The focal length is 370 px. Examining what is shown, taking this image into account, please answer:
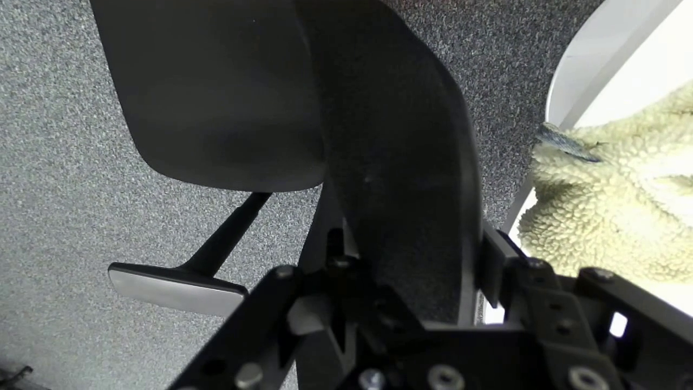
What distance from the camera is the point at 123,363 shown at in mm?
2408

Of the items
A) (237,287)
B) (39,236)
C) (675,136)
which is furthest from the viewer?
(39,236)

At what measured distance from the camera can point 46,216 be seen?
1700 millimetres

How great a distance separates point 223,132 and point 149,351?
212.0 cm

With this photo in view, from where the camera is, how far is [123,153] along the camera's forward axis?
1.397 m

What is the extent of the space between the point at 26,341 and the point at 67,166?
1808 millimetres

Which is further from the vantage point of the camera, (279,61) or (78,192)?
(78,192)

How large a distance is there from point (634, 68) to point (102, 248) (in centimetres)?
203.0

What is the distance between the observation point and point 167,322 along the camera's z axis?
2.021 metres

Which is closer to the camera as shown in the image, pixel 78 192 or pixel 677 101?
pixel 677 101

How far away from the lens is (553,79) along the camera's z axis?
97.3 cm

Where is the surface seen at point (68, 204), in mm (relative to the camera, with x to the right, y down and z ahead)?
(-1191, 44, 1622)

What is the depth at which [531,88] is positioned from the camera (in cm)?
100.1

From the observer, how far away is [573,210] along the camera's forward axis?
0.272 metres

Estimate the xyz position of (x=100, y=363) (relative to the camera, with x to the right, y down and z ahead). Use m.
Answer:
(-1.598, 1.128, 2.470)

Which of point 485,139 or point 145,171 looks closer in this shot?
point 485,139

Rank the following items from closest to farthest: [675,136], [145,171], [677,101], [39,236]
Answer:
[675,136], [677,101], [145,171], [39,236]

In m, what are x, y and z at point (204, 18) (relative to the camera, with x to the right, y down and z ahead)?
(-0.223, -0.290, 0.609)

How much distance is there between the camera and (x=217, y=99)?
2.177ft

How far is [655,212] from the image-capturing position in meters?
0.265

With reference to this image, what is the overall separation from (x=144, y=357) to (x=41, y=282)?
0.735 m

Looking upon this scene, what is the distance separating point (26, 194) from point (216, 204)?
92.2 centimetres

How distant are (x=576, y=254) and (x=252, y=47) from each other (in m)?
0.555
